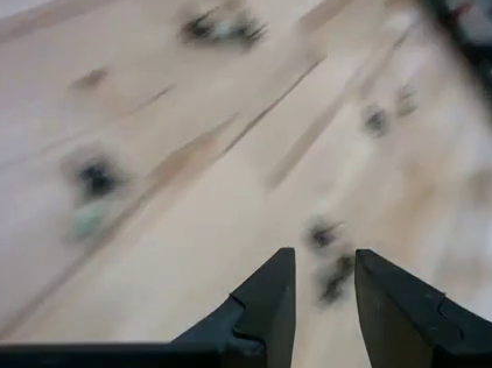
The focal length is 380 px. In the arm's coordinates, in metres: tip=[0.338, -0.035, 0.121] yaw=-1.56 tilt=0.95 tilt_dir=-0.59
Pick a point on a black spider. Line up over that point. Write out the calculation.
Black spider: at (324, 235)
Spot straight below the gripper: (165, 304)
Gap right in the image ≈ 0.117 m
Gap up in the image ≈ 0.059 m
Image right, in the arm's axes = (cos(yaw), sin(yaw)) = (cos(-1.56), sin(-1.56)) = (0.011, -1.000)
Image up, in the arm's axes = (-sin(yaw), cos(yaw)) = (1.000, 0.011)
Move = gap right × image right + gap up × image up = 0.117 × (0.011, -1.000) + 0.059 × (1.000, 0.011) = (0.060, -0.116) m
New position = tip + move = (0.338, -0.035) + (0.060, -0.116) = (0.398, -0.151) m
Length of the move = √(0.060² + (-0.116)²) = 0.131 m
Already lined up (within 0.02 m)? 0.131 ≥ 0.02, so no
